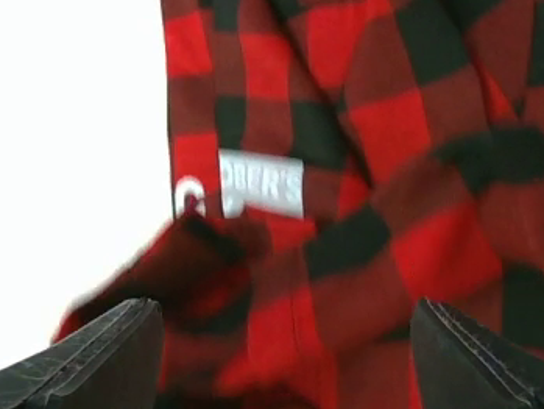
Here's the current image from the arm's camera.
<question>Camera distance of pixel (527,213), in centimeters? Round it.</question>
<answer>Pixel (527,213) sits about 23 centimeters away.</answer>
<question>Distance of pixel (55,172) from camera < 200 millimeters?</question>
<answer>no</answer>
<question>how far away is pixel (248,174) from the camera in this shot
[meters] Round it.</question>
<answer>Close to 0.35 meters.</answer>
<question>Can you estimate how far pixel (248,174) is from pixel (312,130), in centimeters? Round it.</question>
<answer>5 centimeters</answer>
